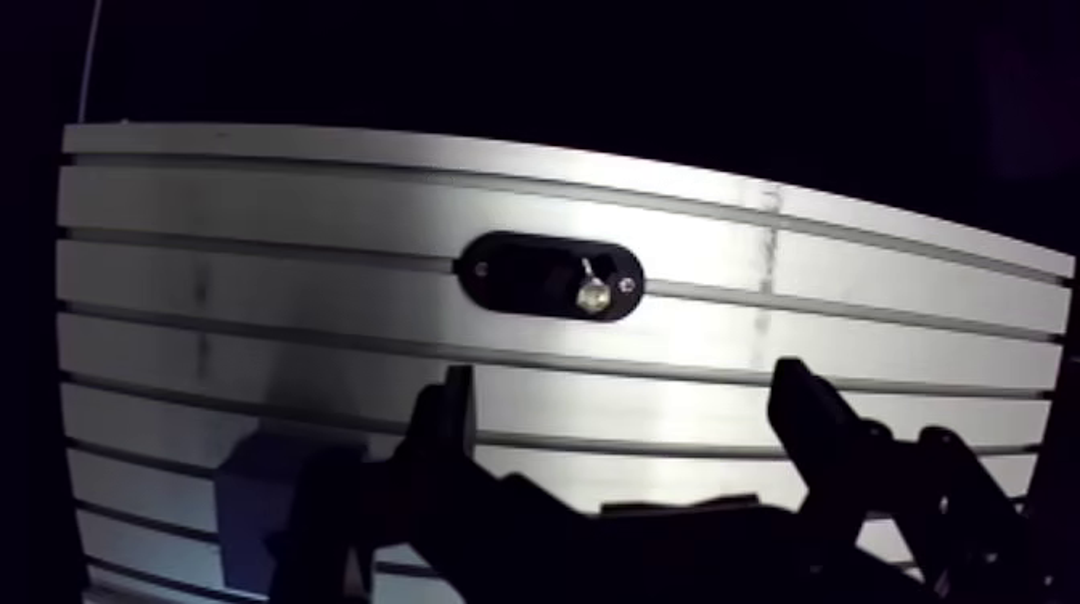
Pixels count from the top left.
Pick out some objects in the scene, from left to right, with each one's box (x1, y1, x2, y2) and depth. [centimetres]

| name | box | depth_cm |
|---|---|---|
| dark blue box | [214, 431, 341, 594] | 29.1 |
| black oval plate | [455, 231, 646, 321] | 34.1 |
| metal bolt | [575, 276, 611, 315] | 33.0 |

